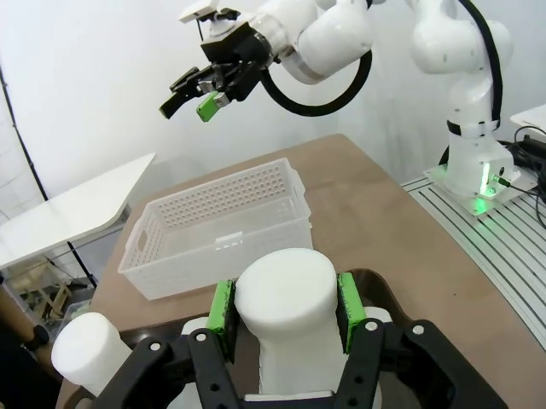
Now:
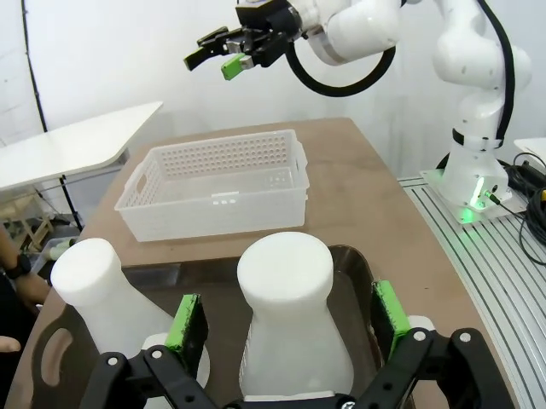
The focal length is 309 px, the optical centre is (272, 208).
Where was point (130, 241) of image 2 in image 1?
[141, 301]
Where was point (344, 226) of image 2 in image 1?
[355, 247]
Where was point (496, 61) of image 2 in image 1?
[475, 40]
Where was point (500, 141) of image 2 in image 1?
[497, 121]
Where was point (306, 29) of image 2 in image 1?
[277, 52]
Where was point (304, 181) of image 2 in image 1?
[305, 209]
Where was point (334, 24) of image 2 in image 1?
[304, 41]
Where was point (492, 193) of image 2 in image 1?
[500, 177]
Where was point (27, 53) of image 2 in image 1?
[15, 125]
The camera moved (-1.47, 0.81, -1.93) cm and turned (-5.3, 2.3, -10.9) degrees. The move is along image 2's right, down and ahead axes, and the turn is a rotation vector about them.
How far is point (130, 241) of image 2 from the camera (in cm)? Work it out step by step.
Match in image 1: (141, 301)
Lens distortion: too large to triangulate
Depth ~ 46.5 cm
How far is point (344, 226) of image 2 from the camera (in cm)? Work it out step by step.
Match in image 1: (355, 247)
Lens distortion: small
With the camera's turn undone = (355, 247) rotated by (5.3, -2.3, 10.9) degrees = (335, 232)
Parallax in x = 335 - 344 = -9 px, too small to triangulate
Depth ~ 44.9 cm
